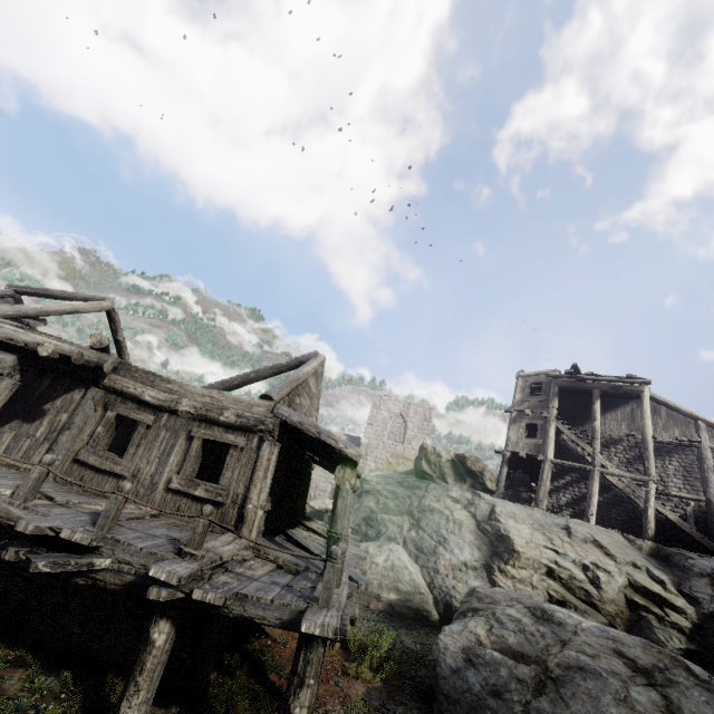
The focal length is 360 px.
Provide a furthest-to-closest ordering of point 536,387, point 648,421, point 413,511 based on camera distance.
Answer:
point 536,387, point 648,421, point 413,511

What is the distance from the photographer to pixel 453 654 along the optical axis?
26.3 ft

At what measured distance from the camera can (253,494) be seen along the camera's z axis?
25.9 feet

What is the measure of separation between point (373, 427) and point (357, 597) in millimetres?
20956

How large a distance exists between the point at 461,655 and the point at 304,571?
162 inches

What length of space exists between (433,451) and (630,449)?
11902 millimetres

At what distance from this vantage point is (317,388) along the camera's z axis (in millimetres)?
14227

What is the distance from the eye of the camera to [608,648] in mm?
6719

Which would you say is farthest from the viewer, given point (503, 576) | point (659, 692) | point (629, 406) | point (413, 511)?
point (629, 406)

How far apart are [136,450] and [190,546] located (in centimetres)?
383

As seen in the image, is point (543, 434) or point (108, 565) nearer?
point (108, 565)

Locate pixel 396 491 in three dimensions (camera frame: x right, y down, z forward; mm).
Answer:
(2179, 7396, 19641)

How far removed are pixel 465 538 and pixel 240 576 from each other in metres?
12.4

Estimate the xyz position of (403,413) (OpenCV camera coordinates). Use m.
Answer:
(4.52, 5.50, 34.88)

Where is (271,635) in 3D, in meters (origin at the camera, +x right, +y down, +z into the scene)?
(-2.30, 7.50, 9.62)

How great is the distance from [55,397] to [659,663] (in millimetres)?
13730

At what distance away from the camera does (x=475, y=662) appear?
762 cm

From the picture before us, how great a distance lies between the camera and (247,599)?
523cm

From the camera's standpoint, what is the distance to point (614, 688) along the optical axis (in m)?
6.00

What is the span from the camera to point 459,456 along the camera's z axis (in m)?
19.3

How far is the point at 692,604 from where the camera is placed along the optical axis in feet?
42.8

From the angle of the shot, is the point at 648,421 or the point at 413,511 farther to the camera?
the point at 648,421

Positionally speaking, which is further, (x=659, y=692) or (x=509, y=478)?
(x=509, y=478)
